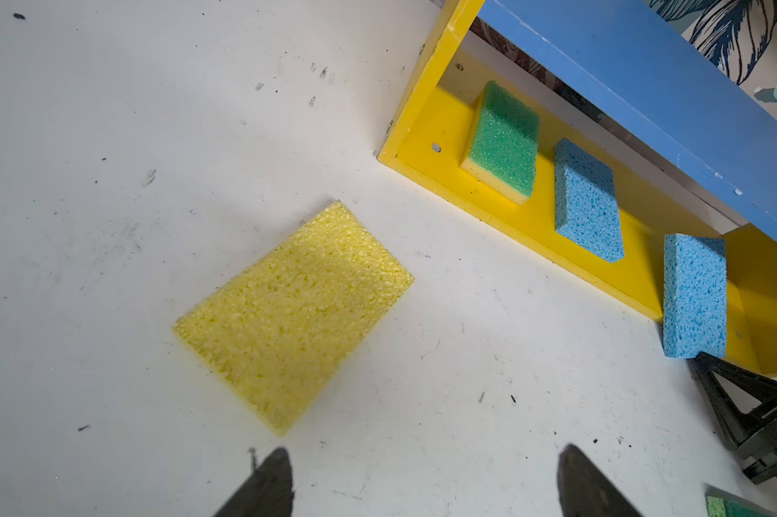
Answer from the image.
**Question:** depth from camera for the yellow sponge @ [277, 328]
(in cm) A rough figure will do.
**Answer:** 20 cm

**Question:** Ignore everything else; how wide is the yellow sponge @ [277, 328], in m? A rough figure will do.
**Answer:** 0.07 m

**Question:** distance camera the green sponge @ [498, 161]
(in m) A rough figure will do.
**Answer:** 0.32 m

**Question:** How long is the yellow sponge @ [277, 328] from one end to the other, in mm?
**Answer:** 117 mm

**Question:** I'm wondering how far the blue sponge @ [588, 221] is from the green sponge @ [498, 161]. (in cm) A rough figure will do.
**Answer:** 11 cm

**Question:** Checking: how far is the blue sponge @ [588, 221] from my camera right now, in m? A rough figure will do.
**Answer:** 0.36 m

